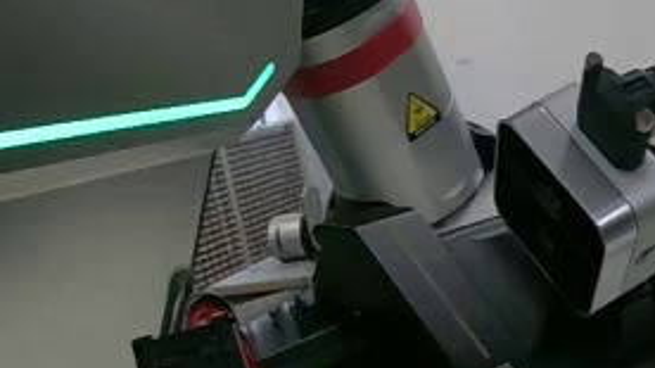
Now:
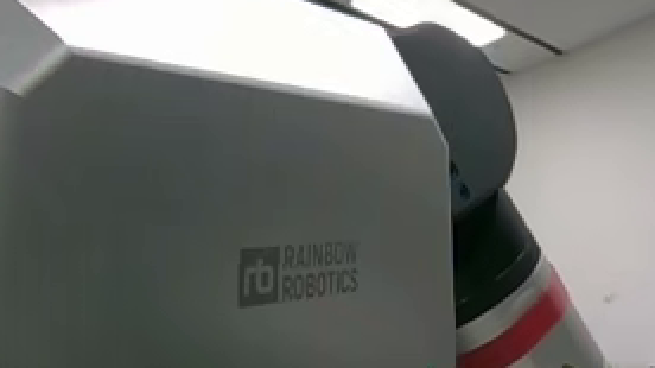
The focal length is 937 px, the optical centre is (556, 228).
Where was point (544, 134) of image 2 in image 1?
out of view
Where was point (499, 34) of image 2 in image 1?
out of view
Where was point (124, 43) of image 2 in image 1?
out of view
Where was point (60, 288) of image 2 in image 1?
out of view
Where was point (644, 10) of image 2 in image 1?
out of view
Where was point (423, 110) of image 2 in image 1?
out of view
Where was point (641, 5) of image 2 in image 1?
out of view
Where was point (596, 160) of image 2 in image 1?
out of view
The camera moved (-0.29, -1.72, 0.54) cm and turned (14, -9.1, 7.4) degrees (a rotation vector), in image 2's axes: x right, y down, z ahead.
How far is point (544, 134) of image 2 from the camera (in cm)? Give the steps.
In image 1: out of view, so can't triangulate
Depth ~ 608.9 cm
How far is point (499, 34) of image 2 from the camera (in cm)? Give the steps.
In image 1: out of view, so can't triangulate
Depth ~ 539.7 cm
